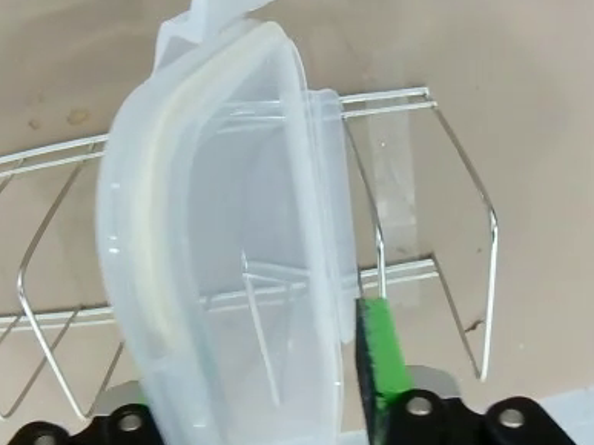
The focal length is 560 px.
Pixel 453,319 sits 0.257 metres from the camera.
Seen from the camera, pixel 349,235 lies at a depth of 0.243 metres.
The estimated depth of pixel 363,69 from the camera is 0.213 metres.
A string stretched from pixel 453,319 to pixel 378,36 would measure 0.136 metres.
From pixel 363,69 to pixel 349,235 it is 0.072 metres.
